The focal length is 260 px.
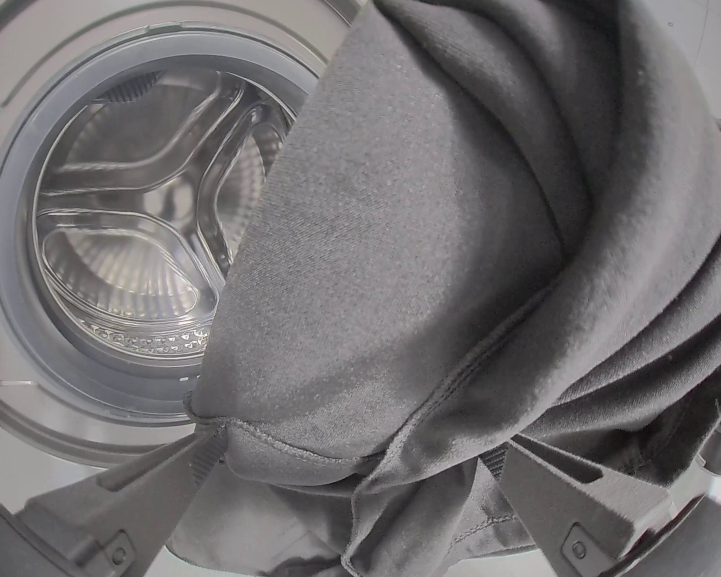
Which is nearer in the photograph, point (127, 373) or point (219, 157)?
point (127, 373)

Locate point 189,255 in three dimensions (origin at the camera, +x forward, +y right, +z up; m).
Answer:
(0.401, -0.301, 0.061)

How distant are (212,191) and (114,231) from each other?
172 millimetres

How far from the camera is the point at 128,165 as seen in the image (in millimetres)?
272

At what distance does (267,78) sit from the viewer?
0.484 feet

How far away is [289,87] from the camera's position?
0.518 feet

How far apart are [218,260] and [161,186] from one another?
174mm

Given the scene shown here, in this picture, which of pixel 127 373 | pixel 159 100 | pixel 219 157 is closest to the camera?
pixel 127 373

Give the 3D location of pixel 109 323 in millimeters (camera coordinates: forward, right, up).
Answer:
(316, -419, -55)

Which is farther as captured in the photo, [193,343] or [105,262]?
[193,343]

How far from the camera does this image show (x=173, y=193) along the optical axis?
334 mm

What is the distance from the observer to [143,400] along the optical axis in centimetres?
17.6

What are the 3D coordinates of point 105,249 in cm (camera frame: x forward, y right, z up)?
(29.5, -40.0, 6.7)

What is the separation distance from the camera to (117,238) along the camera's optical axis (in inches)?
11.97

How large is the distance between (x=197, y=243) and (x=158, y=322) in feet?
0.56

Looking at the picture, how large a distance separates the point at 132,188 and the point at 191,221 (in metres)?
0.11

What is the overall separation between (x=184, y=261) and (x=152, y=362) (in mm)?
244

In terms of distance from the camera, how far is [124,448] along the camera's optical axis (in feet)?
0.54

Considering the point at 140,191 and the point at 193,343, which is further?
the point at 193,343

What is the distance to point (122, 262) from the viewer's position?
32.3cm

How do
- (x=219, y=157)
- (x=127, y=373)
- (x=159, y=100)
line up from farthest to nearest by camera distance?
(x=219, y=157) → (x=159, y=100) → (x=127, y=373)

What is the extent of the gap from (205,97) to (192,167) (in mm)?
119

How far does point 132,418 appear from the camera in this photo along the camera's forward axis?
162mm
